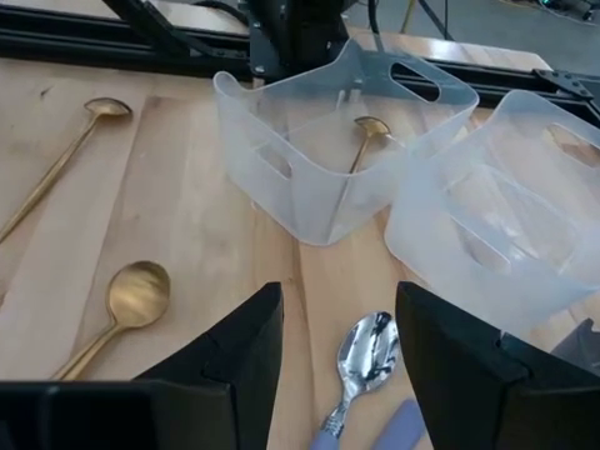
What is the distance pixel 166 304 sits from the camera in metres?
0.24

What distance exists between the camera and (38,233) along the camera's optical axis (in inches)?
10.96

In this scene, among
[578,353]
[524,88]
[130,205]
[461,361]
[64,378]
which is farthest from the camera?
[524,88]

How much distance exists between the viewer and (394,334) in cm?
25.2

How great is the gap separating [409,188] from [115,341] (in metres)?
0.21

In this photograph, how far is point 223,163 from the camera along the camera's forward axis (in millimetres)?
353

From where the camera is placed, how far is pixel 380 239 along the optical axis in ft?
1.06

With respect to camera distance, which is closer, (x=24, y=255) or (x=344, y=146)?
(x=24, y=255)

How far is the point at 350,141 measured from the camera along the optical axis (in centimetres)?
40.1

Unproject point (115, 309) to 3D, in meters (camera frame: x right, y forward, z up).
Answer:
(-0.108, 0.239, -0.050)

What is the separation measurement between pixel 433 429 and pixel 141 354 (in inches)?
7.70

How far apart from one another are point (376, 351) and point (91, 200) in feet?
0.76

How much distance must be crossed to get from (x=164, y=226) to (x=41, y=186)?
9.7 cm

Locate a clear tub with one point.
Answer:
(323, 163)

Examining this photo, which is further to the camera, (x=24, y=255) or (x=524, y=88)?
(x=524, y=88)

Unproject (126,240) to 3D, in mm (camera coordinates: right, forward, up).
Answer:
(-121, 285, -11)

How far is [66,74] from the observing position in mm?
404

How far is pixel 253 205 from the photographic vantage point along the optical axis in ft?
1.07
